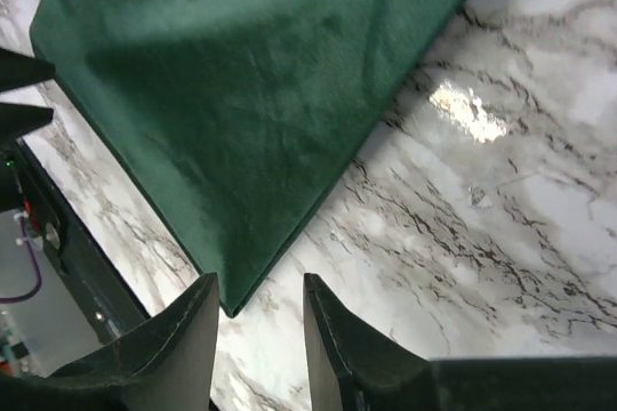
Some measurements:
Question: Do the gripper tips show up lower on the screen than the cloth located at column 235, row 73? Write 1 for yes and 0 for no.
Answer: 1

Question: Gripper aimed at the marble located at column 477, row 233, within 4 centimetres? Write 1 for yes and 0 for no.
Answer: 0

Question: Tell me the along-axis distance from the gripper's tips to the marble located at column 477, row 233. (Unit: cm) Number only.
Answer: 1.8

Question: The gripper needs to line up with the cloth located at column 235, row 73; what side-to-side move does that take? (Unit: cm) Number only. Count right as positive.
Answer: -1.3

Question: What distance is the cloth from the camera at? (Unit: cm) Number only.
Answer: 20.6

